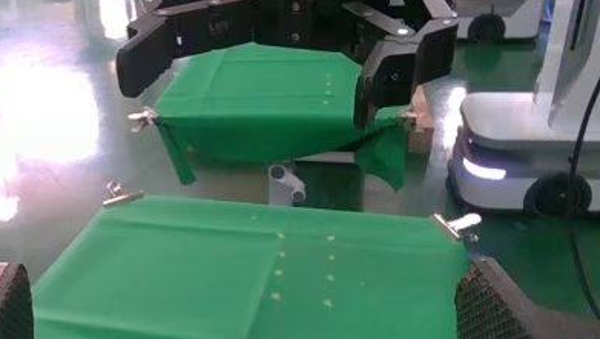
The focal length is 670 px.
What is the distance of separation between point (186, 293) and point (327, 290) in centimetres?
20.4

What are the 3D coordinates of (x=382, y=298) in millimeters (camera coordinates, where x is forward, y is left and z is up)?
(964, -115, -185)

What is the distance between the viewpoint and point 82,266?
95.8 cm

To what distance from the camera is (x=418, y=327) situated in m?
0.908

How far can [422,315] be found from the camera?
93.7cm

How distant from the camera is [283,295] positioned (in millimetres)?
947

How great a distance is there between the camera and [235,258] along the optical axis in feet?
3.352

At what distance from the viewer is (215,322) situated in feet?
2.861

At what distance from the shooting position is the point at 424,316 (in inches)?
36.72

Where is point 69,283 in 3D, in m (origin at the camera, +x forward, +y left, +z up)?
(0.912, 0.329, -0.161)

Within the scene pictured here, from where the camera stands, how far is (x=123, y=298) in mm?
898

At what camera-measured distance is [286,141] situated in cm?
160.9

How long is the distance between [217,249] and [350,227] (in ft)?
0.771

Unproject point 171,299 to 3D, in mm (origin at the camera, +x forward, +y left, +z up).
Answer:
(907, 180, -182)
